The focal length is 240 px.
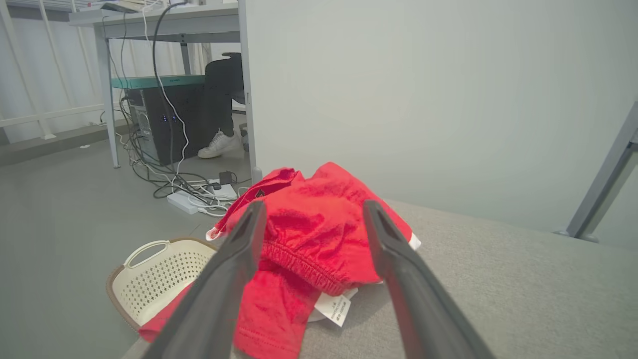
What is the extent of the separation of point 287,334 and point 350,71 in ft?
2.150

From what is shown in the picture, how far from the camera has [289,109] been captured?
0.780m

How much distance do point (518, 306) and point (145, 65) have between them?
2868 mm

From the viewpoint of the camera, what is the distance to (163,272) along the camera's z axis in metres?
0.674

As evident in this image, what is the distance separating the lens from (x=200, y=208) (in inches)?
44.14

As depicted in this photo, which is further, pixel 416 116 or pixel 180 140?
pixel 180 140

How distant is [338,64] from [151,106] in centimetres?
111.7

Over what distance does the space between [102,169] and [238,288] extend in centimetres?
186.1

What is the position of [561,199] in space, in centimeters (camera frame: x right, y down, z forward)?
(62.2, 2.2, 60.4)

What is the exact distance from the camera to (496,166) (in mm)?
630

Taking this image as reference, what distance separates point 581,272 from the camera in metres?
0.303

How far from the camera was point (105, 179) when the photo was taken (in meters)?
1.323

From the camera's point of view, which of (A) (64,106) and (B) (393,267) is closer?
(B) (393,267)

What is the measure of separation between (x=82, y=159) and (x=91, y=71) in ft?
2.425

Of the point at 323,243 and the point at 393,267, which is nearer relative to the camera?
the point at 393,267

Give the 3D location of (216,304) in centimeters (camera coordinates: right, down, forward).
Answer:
(-2.7, 3.0, 6.4)

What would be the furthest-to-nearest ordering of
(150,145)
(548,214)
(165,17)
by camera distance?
(150,145), (165,17), (548,214)

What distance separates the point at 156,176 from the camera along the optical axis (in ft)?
4.570

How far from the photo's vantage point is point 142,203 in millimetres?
1145

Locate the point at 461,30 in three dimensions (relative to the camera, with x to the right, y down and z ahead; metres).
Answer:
(0.327, -0.369, 0.545)

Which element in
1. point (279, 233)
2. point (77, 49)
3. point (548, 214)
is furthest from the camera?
point (77, 49)

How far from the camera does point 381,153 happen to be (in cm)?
72.9

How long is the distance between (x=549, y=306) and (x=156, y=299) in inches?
31.88
